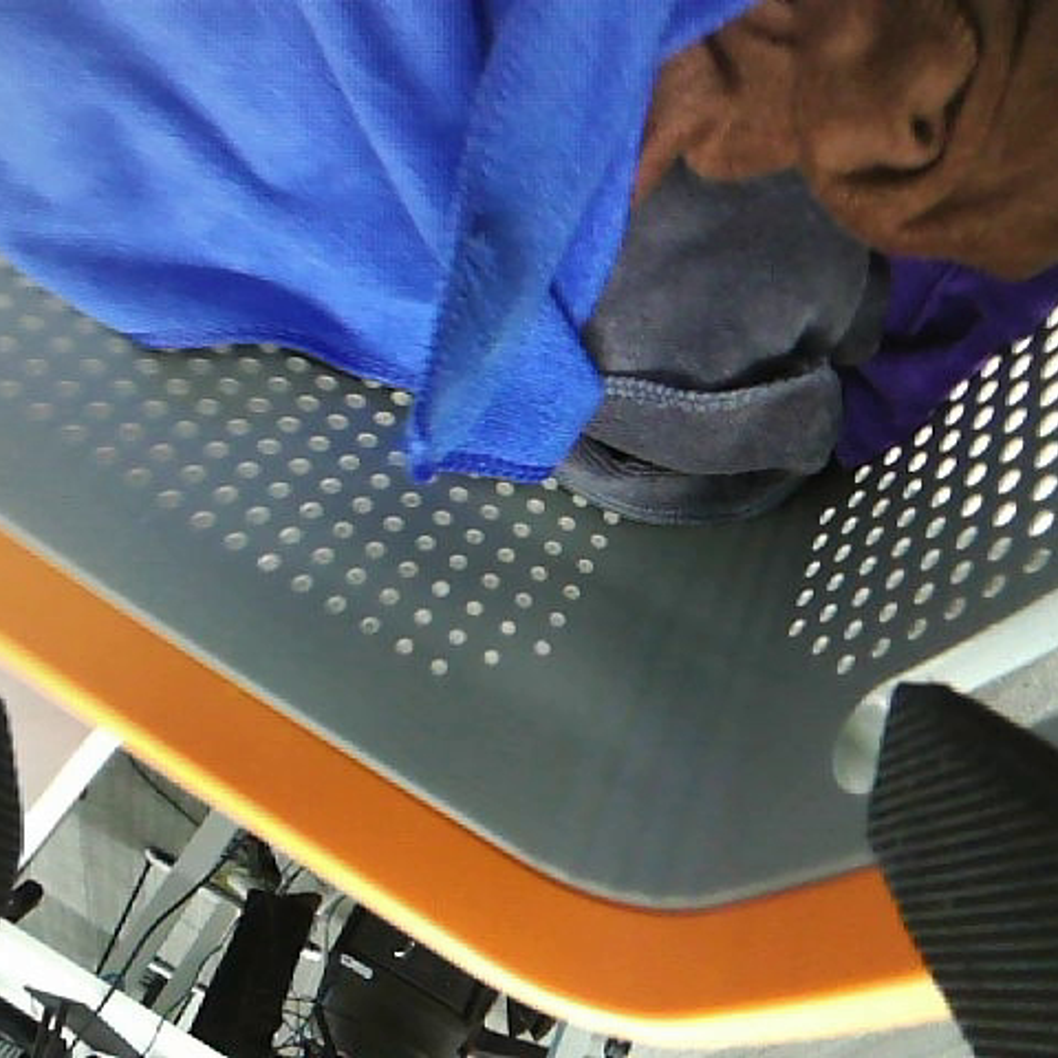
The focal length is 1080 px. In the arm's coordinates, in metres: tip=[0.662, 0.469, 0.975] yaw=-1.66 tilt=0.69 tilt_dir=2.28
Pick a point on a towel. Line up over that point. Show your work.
Towel: pixel (188, 179)
Going straight down, the gripper lands at: (878, 79)
Offset right in the image ≈ -0.153 m
Offset up in the image ≈ -0.049 m
Image right, in the arm's axes = (cos(yaw), sin(yaw)) = (cos(-1.66), sin(-1.66)) = (-0.089, -0.996)
Image up, in the arm's axes = (-sin(yaw), cos(yaw)) = (0.996, -0.089)
Move = offset right × image right + offset up × image up = -0.153 × (-0.089, -0.996) + (-0.049) × (0.996, -0.089) = (-0.035, 0.157) m
Goal = tip + move = (0.662, 0.469) + (-0.035, 0.157) = (0.627, 0.626) m
Length of the move = √((-0.035)² + 0.157²) = 0.161 m
Lined up before moving (within 0.02 m)? 0.161 ≥ 0.02, so no
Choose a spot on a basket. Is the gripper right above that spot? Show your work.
Basket: pixel (298, 640)
Going straight down, the gripper lands at: (878, 79)
Offset right in the image ≈ -0.074 m
Offset up in the image ≈ -0.113 m
Image right, in the arm's axes = (cos(yaw), sin(yaw)) = (cos(-1.66), sin(-1.66)) = (-0.089, -0.996)
Image up, in the arm's axes = (-sin(yaw), cos(yaw)) = (0.996, -0.089)
Move = offset right × image right + offset up × image up = -0.074 × (-0.089, -0.996) + (-0.113) × (0.996, -0.089) = (-0.106, 0.084) m
Goal = tip + move = (0.662, 0.469) + (-0.106, 0.084) = (0.556, 0.553) m
Length of the move = √((-0.106)² + 0.084²) = 0.135 m
Lined up (within 0.02 m)? 0.135 ≥ 0.02, so no
